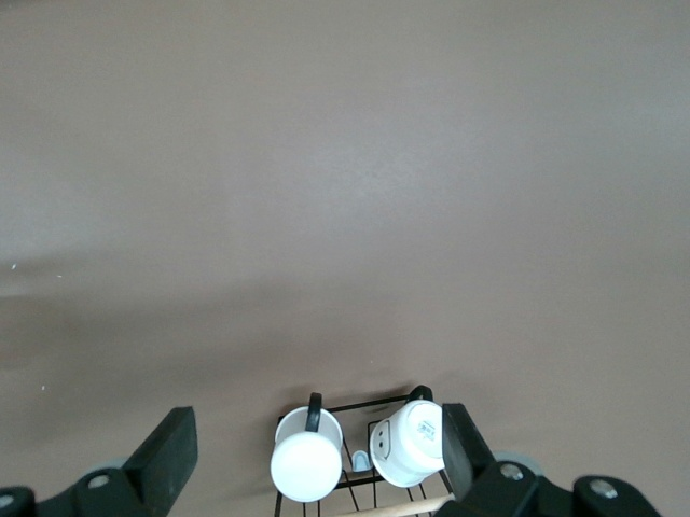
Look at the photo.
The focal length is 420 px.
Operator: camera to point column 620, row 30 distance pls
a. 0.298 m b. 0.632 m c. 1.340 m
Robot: b
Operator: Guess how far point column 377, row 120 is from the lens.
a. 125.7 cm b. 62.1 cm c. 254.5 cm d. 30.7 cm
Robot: b
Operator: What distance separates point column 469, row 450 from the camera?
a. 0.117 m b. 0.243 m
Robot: a
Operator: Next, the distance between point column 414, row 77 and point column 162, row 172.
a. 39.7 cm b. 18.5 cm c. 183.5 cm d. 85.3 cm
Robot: a
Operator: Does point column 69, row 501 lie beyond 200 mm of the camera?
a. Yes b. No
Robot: b
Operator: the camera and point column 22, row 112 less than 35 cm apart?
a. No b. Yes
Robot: a
